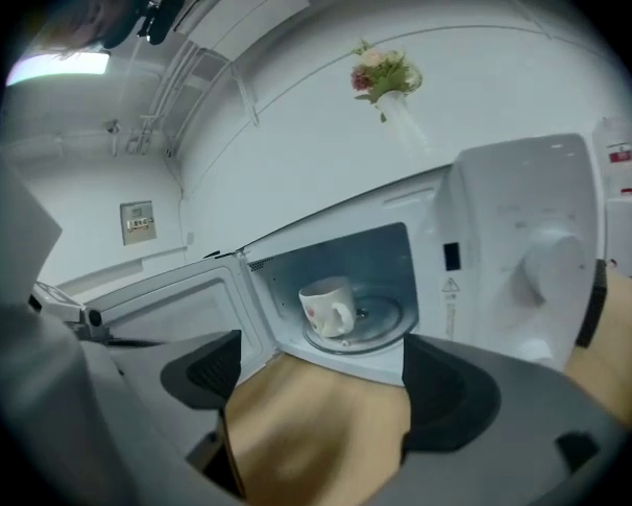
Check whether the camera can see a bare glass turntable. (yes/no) No
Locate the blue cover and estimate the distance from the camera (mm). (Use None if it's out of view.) None
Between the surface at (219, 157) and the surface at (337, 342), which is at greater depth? The surface at (219, 157)
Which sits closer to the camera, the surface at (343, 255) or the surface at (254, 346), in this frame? The surface at (254, 346)
